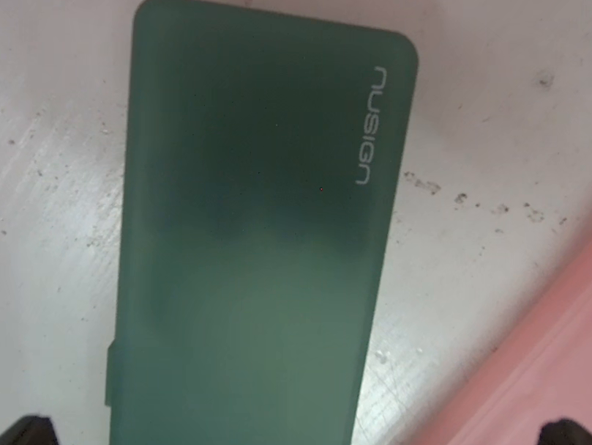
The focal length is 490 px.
Prompt: what depth is pixel (509, 229) at
Response: About 15.2 centimeters.

Prompt: Determine the distance from pixel (500, 408) to pixel (437, 151).
Response: About 7.7 centimeters.

Prompt: How far is pixel (36, 210) from where the picture was taken?
Response: About 14.9 centimeters.

Prompt: What's the camera's distance to pixel (298, 385)?
Response: About 14.2 centimeters.

